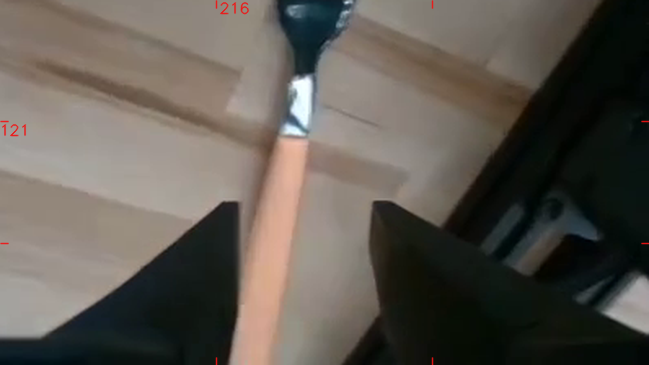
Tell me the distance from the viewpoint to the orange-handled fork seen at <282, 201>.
approximately 18.0 cm
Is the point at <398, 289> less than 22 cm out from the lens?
yes
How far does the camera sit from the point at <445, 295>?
approximately 7.8 cm
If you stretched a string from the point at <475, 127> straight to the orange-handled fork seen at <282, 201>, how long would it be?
approximately 6.9 cm
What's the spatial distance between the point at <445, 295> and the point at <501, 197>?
approximately 11.7 cm
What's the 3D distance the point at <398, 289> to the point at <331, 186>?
approximately 9.4 cm
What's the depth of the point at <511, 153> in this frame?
approximately 18.5 cm
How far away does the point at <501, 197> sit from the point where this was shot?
approximately 18.6 cm
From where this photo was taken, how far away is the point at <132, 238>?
approximately 18.3 cm
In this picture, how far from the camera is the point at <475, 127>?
approximately 18.4 cm
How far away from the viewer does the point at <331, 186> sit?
approximately 18.7 cm
